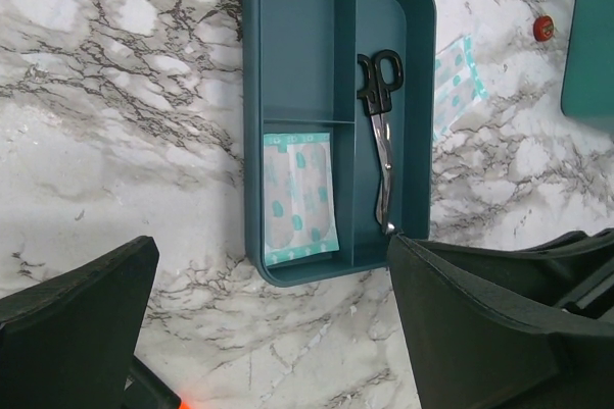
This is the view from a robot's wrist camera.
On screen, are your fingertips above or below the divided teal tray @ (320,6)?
Below.

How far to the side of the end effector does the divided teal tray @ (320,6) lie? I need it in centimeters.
2.8 cm to the right.

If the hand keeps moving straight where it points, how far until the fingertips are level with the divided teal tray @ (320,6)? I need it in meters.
Roughly 0.205 m.

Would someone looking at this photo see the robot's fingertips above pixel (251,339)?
Yes.

